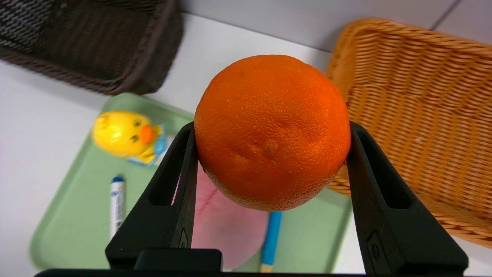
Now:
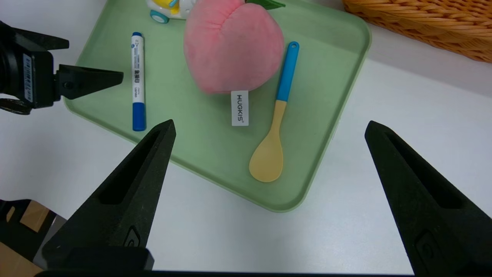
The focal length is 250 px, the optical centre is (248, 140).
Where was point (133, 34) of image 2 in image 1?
[114, 180]
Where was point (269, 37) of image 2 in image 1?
[251, 224]
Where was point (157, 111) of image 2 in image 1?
hidden
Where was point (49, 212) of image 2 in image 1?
out of view
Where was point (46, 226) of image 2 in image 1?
out of view
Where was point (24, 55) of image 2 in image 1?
out of view
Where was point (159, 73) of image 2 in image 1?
hidden
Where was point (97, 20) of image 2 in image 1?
[74, 159]
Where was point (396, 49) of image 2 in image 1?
hidden
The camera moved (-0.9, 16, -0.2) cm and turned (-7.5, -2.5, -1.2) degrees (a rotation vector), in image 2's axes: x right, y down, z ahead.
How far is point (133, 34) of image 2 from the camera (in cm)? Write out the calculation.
Same point in image 1: (114, 180)
Lens distortion: small
With the camera's turn undone = (114, 180) rotated by (7.5, 2.5, 1.2) degrees = (129, 144)
Disparity in y = 144 − 34 = 110 px
Pixels from centre = 144 − 140 = 4 px
Depth = (focal length × move down − pixels from centre × move ahead) / disparity = (250 × 16 − 4 × (-0.2)) / 110 = (4000 − (-0.8)) / 110 = 4000.8 / 110 = 36.4 cm
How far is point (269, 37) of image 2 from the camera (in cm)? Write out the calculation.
Same point in image 1: (251, 224)
Lens distortion: small
With the camera's turn undone = (251, 224) rotated by (7.5, 2.5, 1.2) degrees = (260, 189)
Disparity in y = 189 − 37 = 152 px
Pixels from centre = 189 − 140 = 49 px
Depth = (focal length × move down − pixels from centre × move ahead) / disparity = (250 × 16 − 49 × (-0.2)) / 152 = (4000 − (-9.8)) / 152 = 4009.8 / 152 = 26.4 cm
